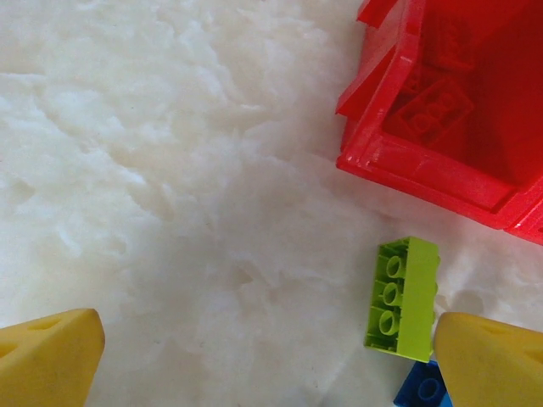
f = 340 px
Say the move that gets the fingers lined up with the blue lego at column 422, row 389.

8.5 cm right and 9.9 cm down.

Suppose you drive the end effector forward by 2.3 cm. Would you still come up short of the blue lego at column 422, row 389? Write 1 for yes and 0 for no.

1

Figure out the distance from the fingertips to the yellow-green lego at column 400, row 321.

10.6 cm.

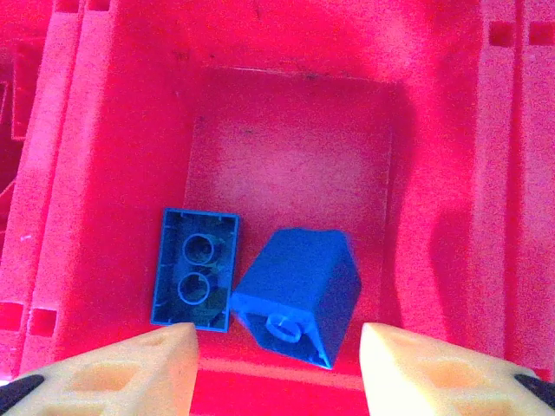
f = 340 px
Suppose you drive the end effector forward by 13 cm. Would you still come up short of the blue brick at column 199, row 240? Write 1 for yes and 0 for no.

0

